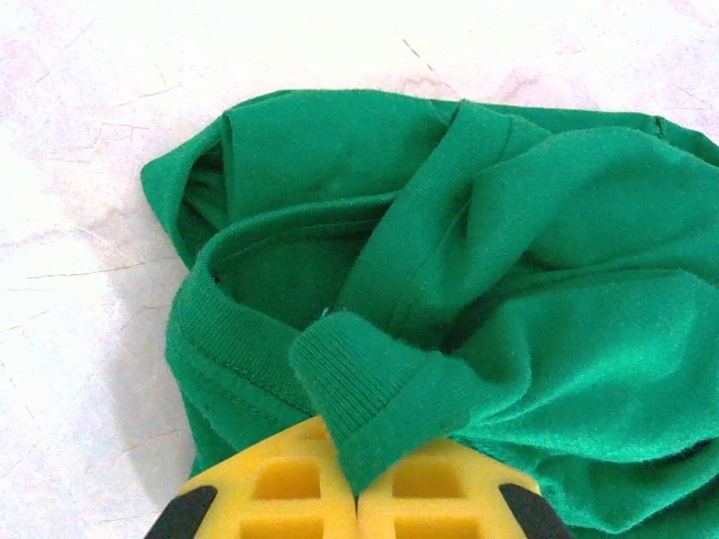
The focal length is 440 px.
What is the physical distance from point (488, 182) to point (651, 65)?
199mm

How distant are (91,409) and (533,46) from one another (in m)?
0.236

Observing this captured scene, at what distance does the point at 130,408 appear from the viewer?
13.9 centimetres

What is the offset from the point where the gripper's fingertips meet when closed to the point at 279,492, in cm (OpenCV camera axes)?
(-1.3, 0.1, -2.1)

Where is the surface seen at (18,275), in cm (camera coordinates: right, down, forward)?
(-9.8, 0.1, 12.9)

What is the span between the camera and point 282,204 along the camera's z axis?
129 mm

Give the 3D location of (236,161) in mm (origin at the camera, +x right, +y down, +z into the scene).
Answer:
(-33, -31, 123)

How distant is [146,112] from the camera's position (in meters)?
0.143

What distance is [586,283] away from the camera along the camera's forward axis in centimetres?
11.6

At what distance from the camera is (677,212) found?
128 mm

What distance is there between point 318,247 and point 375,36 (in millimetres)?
100

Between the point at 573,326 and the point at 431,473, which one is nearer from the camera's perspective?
the point at 431,473

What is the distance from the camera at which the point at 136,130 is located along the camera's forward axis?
0.142 metres

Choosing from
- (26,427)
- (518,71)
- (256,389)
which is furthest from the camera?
(518,71)

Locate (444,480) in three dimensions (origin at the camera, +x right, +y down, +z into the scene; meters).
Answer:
(0.015, 0.034, 0.071)

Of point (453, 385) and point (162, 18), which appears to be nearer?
point (453, 385)

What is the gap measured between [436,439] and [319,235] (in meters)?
0.072

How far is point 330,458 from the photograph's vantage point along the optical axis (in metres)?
0.071

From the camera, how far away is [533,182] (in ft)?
0.387

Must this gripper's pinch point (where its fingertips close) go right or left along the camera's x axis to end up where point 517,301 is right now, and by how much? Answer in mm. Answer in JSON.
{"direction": "right", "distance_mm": 39}

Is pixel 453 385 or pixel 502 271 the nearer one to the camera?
pixel 453 385

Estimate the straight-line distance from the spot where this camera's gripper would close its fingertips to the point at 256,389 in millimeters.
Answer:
26

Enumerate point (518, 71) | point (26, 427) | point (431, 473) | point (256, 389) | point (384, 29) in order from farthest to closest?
point (518, 71) → point (384, 29) → point (26, 427) → point (256, 389) → point (431, 473)

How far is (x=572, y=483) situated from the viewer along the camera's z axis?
126 mm

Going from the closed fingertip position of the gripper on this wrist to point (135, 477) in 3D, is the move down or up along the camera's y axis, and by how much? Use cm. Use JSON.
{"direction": "down", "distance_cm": 3.0}

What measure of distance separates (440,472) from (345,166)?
9.1 centimetres

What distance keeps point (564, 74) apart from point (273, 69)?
0.147 m
